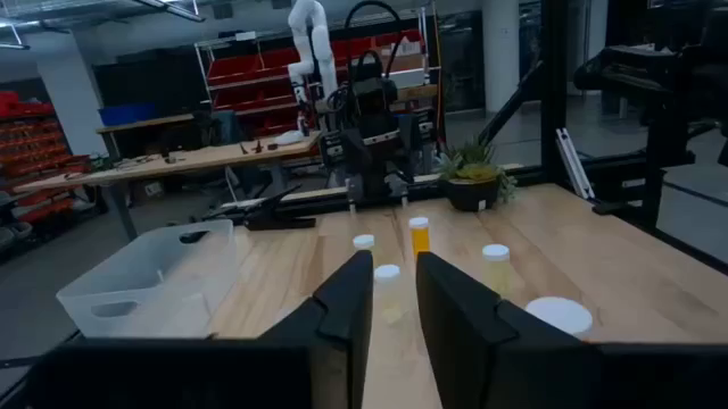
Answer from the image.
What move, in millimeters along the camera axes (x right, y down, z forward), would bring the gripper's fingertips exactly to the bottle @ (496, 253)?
[127, 29, 279]
